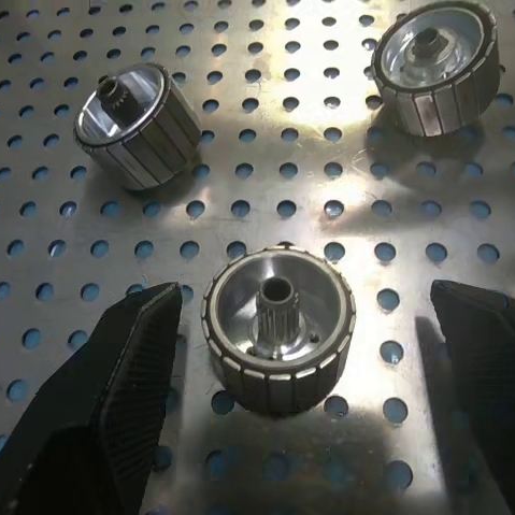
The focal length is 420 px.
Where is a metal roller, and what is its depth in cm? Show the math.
Pixel: (435, 60)
Edge pixels: (373, 72), (498, 64)
Size in the image = √((498 - 373)² + (72 - 64)²) = 125 px
Real size ≈ 3.4 cm
Depth = focal length × real size / size in the image = 420 × 3.4 / 125 = 11.4 cm
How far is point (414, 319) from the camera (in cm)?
11.3
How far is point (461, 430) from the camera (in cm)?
10.0
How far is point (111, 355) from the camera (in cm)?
7.0
